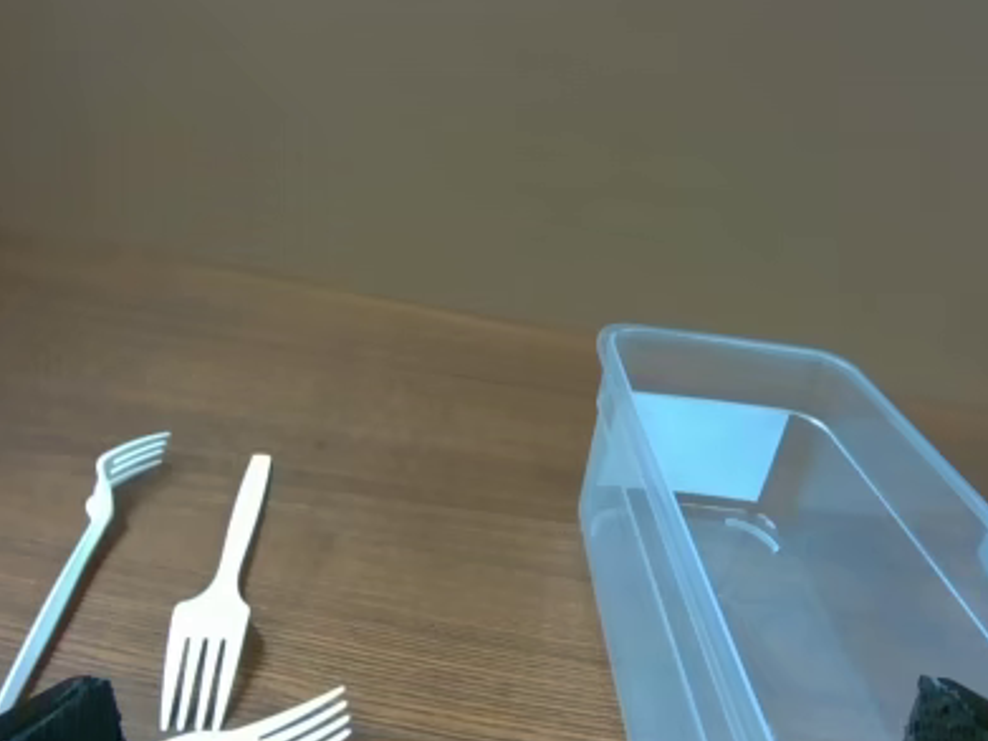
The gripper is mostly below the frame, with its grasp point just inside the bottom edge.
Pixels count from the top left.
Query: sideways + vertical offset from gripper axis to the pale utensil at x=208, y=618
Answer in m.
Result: left: 0.119m, down: 0.133m
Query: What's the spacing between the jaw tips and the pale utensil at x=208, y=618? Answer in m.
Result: 0.254m
